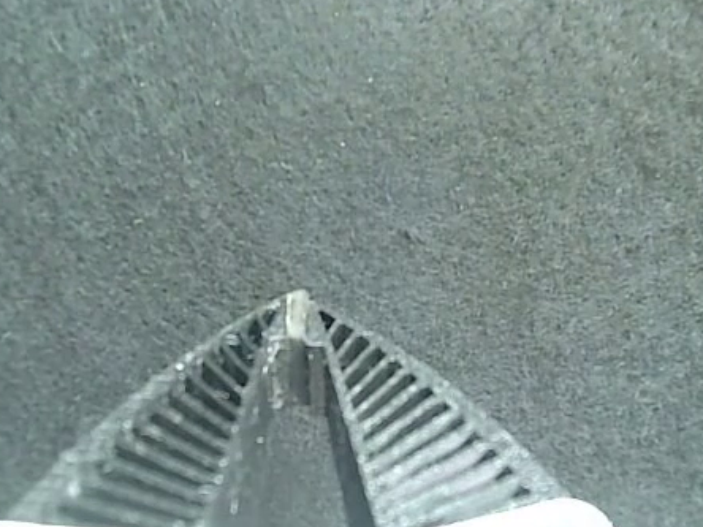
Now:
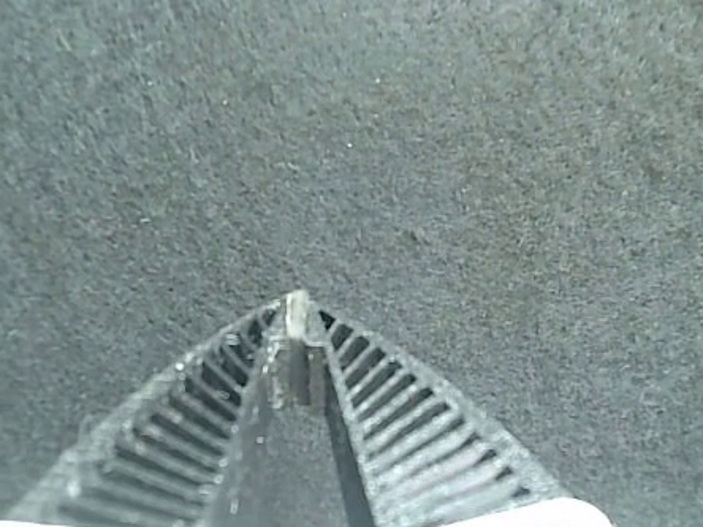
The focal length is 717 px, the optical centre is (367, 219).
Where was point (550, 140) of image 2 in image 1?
[543, 137]
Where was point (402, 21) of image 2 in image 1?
[395, 20]
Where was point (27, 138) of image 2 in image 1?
[19, 140]
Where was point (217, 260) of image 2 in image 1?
[211, 261]
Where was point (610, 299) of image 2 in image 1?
[605, 297]
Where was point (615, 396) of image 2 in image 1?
[610, 394]
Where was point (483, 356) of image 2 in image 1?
[478, 355]
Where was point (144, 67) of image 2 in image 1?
[136, 68]
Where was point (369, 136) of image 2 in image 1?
[362, 136]
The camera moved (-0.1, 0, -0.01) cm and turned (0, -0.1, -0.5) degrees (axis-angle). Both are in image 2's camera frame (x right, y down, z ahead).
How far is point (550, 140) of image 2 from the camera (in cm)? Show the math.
Same point in image 1: (543, 137)
Lens distortion: small
Corrected for the turn = (543, 137) rotated by (0, 0.1, 0.5) degrees = (545, 139)
Shift in x = 545 - 550 = -5 px, too small to triangulate
Depth by eye ≈ 14.1 cm
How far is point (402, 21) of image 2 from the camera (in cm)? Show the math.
Same point in image 1: (395, 20)
Lens distortion: small
Corrected for the turn = (395, 20) rotated by (0, 0.1, 0.5) degrees = (398, 20)
Shift in x = 398 - 402 = -4 px, too small to triangulate
Depth by eye ≈ 14.1 cm
